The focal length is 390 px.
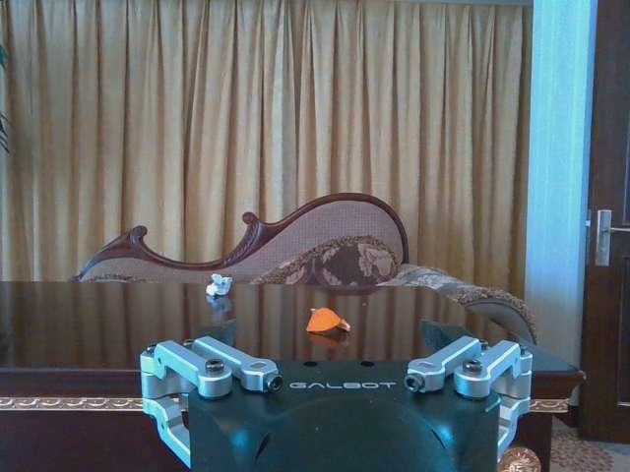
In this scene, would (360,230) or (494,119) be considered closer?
(360,230)

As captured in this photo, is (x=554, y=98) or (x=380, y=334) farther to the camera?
(x=554, y=98)

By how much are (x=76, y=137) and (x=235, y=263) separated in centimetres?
141.3

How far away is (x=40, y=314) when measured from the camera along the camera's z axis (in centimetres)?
52.6

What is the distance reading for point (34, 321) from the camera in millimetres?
495

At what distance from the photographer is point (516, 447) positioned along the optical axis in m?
0.365

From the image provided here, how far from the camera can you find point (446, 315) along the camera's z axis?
55.6cm

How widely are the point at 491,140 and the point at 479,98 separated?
28.5 cm

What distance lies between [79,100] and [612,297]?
3.061 m

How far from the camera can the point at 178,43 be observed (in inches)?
94.16

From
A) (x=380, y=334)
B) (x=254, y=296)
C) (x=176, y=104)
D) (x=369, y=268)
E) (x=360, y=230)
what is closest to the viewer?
(x=380, y=334)

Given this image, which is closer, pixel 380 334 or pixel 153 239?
pixel 380 334

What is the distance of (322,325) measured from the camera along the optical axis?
0.467m

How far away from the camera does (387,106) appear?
250.9 cm

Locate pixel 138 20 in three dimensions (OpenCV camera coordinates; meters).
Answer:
(-1.085, -1.372, 2.403)

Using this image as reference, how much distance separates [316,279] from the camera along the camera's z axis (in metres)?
1.668

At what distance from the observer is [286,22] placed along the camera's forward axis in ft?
7.969

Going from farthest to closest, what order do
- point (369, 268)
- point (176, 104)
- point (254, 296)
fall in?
point (176, 104)
point (369, 268)
point (254, 296)

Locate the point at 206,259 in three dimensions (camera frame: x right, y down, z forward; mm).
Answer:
(-675, 136, 2487)

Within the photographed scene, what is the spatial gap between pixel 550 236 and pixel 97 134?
268.0 centimetres

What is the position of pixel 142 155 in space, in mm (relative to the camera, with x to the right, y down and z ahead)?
(-1074, -524, 2444)

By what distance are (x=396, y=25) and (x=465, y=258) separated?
1586mm

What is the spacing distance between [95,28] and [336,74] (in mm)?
1530
